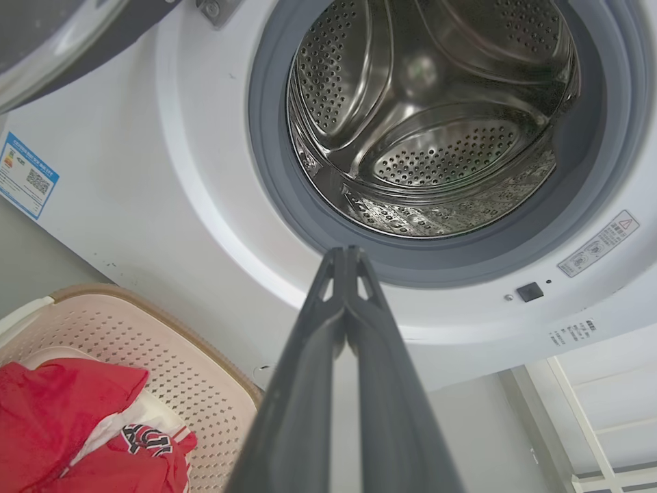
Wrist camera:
- i need the depth for the basket at (189, 356)
(Unit: millimeters)
- about 436 mm
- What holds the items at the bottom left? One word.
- Basket
- Let me know whether the clothes at (46, 424) is farther from the camera than 600 mm.
- no
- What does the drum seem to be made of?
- The drum seems to be made of shiny metal.
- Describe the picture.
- A gripper points toward an open front-loading washing machine, with a pink basket of red and white clothes at the lower left.
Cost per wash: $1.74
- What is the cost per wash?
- The cost per wash is $1.74.
